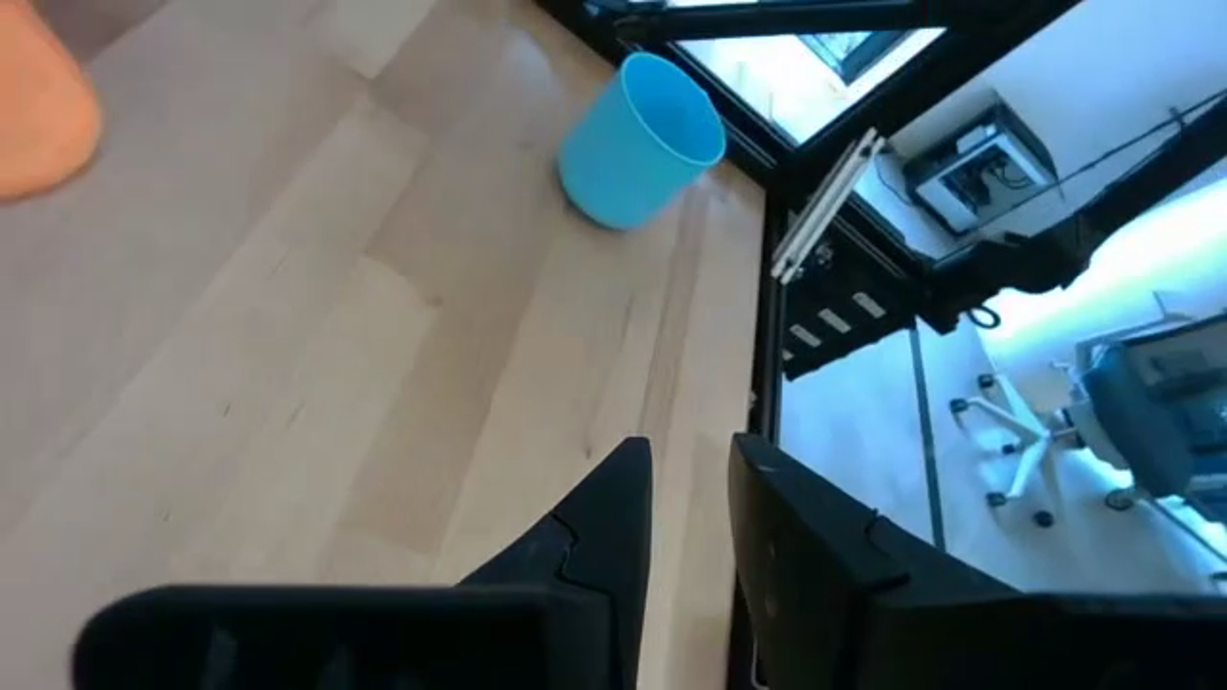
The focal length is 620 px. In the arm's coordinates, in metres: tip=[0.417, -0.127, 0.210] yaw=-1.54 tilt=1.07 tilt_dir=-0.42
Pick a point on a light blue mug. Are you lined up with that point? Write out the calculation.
Light blue mug: pixel (645, 142)
Going straight down, the gripper lands at: (321, 617)
Offset right in the image ≈ 0.092 m
Offset up in the image ≈ 0.261 m
Image right, in the arm's axes = (cos(yaw), sin(yaw)) = (cos(-1.54), sin(-1.54)) = (0.031, -1.000)
Image up, in the arm's axes = (-sin(yaw), cos(yaw)) = (1.000, 0.031)
Move = offset right × image right + offset up × image up = 0.092 × (0.031, -1.000) + 0.261 × (1.000, 0.031) = (0.264, -0.084) m
Target = tip + move = (0.417, -0.127) + (0.264, -0.084) = (0.681, -0.211) m
Length of the move = √(0.264² + (-0.084)²) = 0.277 m
Lined up (within 0.02 m)? 0.277 ≥ 0.02, so no
